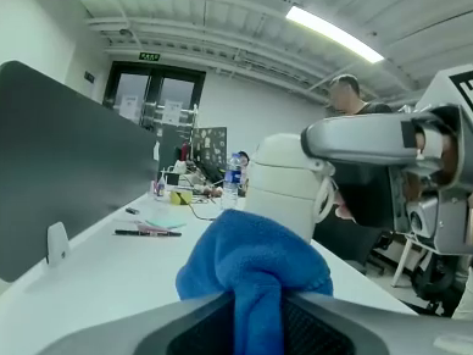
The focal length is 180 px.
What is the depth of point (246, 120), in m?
3.535
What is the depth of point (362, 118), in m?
0.105
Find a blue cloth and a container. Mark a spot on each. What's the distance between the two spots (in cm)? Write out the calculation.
Blue cloth: pixel (257, 273), depth ≈ 9.2 cm
Container: pixel (282, 181), depth ≈ 12.9 cm
Difference across the image ≈ 5.6 cm
Depth difference = 12.9 - 9.2 = 3.7 cm
Total distance = √(difference across the image² + depth difference²) = √(5.6² + 3.7²) = 6.7 cm
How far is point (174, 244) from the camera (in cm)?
36.9
